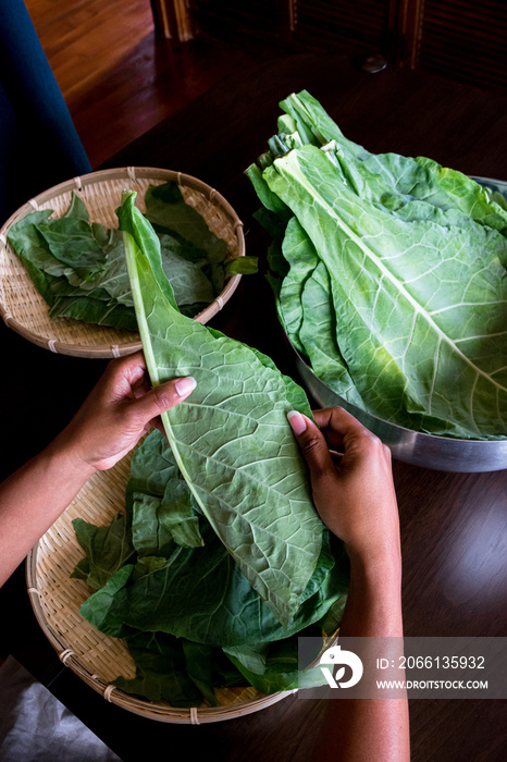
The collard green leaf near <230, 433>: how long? About 0.344 metres.
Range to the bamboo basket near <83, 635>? About 0.757 metres.
